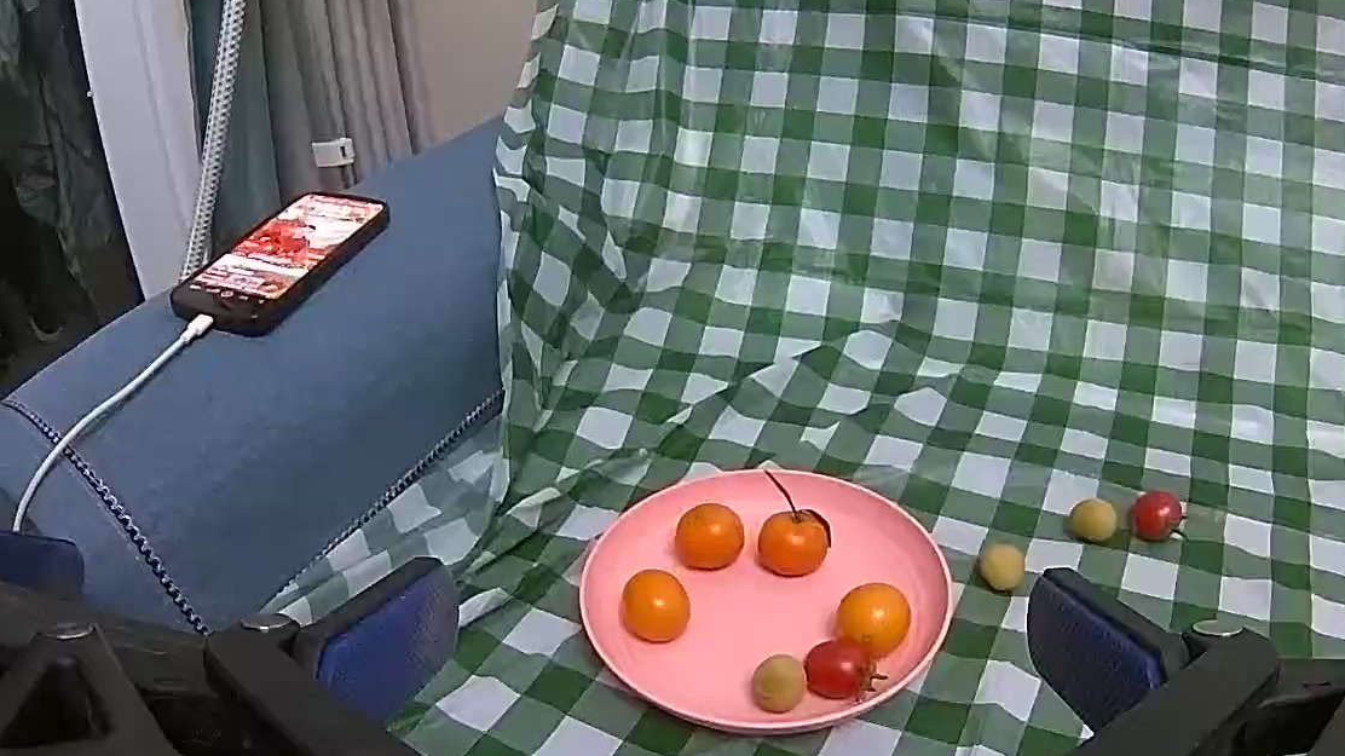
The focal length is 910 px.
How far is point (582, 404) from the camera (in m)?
0.644
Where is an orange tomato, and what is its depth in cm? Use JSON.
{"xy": [656, 610], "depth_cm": 45.1}
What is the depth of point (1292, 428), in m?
0.571
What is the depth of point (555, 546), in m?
0.527
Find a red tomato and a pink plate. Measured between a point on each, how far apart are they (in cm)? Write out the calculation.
Red tomato: at (837, 665), depth ≈ 41.9 cm
Pink plate: at (750, 616), depth ≈ 47.8 cm
Gap across the image ≈ 4.3 cm
Depth gap = 47.8 - 41.9 = 5.9 cm
Straight-line distance = √(gap across the image² + depth gap²) = √(4.3² + 5.9²) = 7.3 cm
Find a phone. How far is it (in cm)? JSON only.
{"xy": [253, 288], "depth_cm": 47.0}
